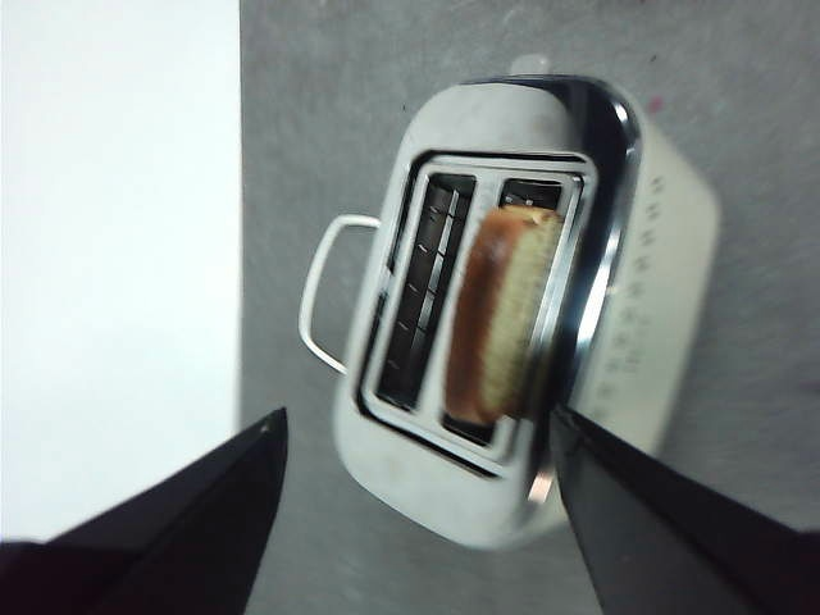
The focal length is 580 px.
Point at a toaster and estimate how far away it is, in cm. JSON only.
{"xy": [565, 144], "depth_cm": 29.5}
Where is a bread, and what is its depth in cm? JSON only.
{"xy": [516, 240], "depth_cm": 27.1}
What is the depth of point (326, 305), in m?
0.66
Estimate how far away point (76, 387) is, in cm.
58.8
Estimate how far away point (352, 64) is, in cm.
66.9
